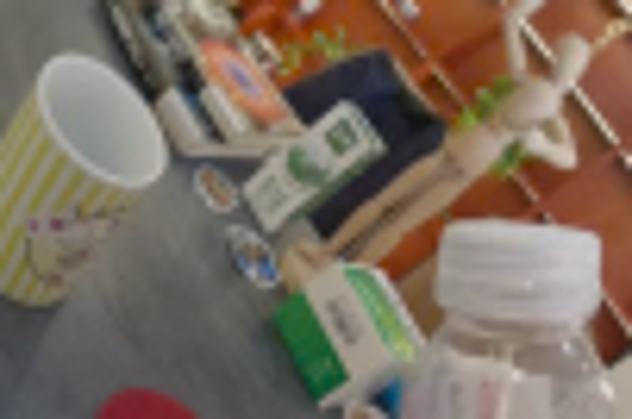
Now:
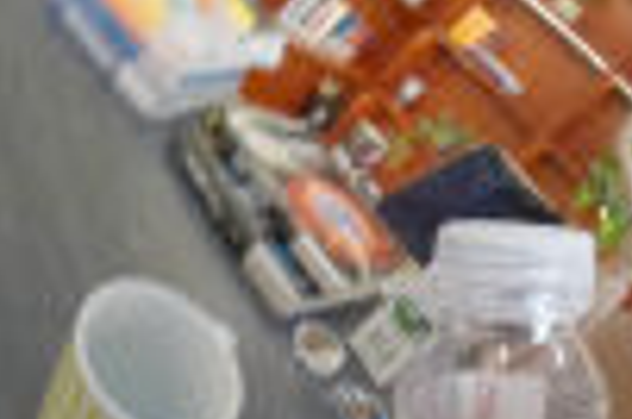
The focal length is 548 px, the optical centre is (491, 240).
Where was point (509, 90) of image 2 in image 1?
[406, 13]
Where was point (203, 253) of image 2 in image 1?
hidden
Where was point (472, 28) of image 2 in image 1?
out of view
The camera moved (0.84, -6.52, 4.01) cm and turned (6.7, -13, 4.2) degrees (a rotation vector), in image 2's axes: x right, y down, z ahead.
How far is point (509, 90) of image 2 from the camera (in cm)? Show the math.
In image 1: (406, 13)
Lens distortion: too large to triangulate
Depth ≈ 250.8 cm
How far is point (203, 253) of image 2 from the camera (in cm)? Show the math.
In image 1: hidden, so can't triangulate
Depth ≈ 39.5 cm
